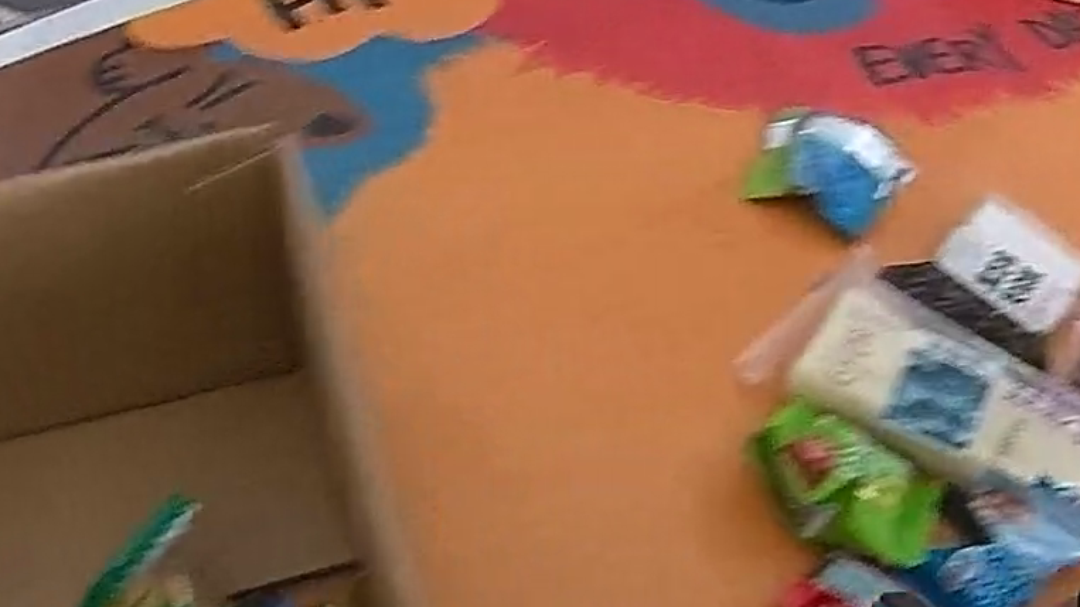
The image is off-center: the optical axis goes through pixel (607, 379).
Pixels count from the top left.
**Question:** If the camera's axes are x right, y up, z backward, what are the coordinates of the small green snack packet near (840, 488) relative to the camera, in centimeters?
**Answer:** (7.5, -3.8, -29.9)

